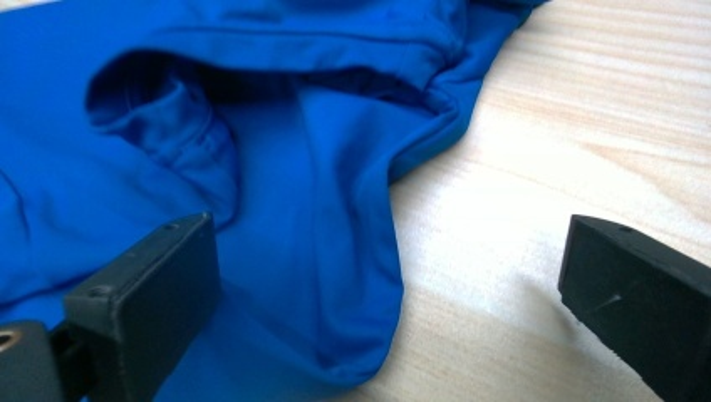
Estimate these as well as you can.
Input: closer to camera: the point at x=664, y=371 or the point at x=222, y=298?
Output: the point at x=664, y=371
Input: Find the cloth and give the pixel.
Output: x=277, y=208
